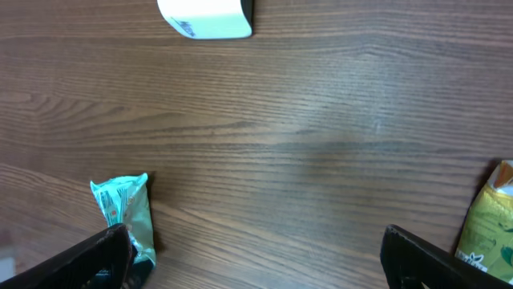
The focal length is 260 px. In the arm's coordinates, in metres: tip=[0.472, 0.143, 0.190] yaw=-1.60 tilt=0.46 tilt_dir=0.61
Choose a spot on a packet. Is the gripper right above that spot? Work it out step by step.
Packet: pixel (485, 246)
Going straight down, the gripper lands at: (306, 165)
Error right in the image: about 0.150 m
Error up in the image: about -0.055 m
Image right, in the arm's axes = (cos(yaw), sin(yaw)) = (cos(-1.60), sin(-1.60)) = (-0.029, -1.000)
Image up, in the arm's axes = (-sin(yaw), cos(yaw)) = (1.000, -0.029)
Move = error right * image right + error up * image up = 0.150 * (-0.029, -1.000) + (-0.055) * (1.000, -0.029) = (-0.059, -0.148) m
New position = tip + move = (0.472, 0.143) + (-0.059, -0.148) = (0.413, -0.005) m
Length of the move = sqrt((-0.059)^2 + (-0.148)^2) = 0.159 m
Lined up (within 0.02 m)? 0.159 >= 0.02, so no
